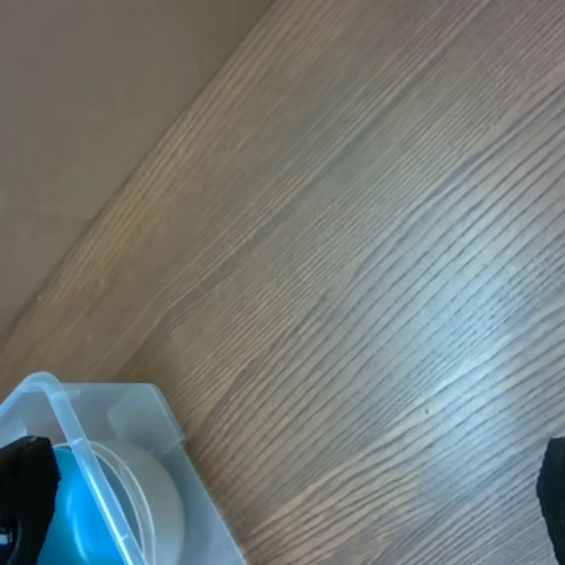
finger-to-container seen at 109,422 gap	17in
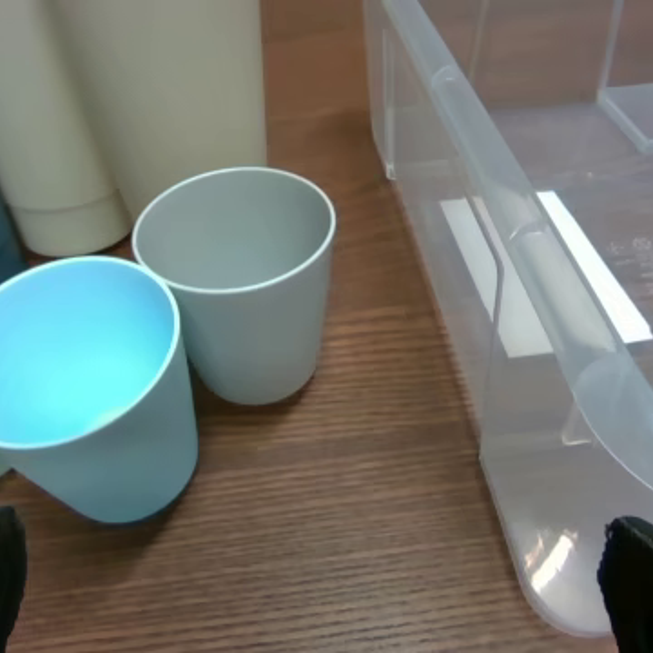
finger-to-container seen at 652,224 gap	13in
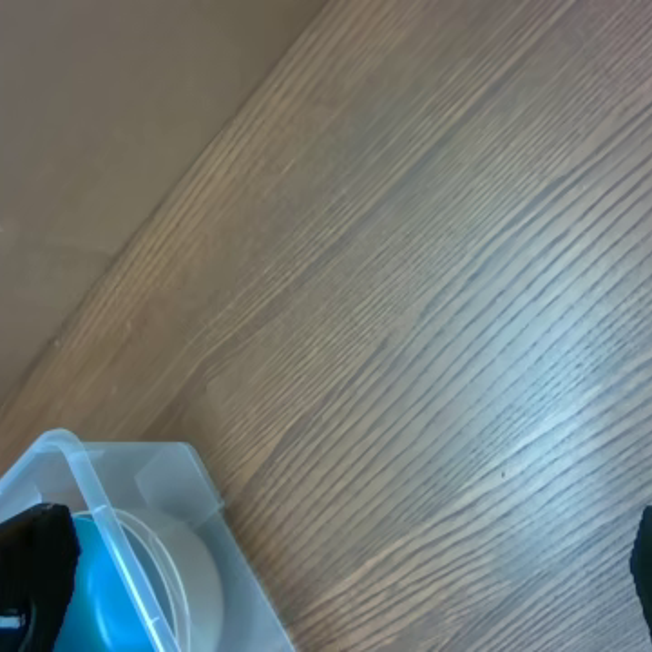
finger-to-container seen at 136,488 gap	17in
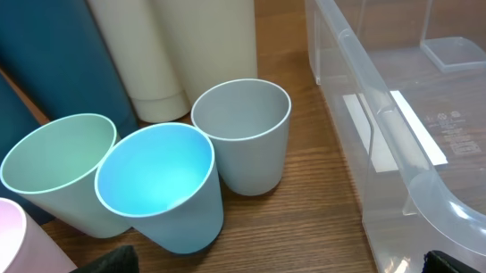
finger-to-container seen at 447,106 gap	13in
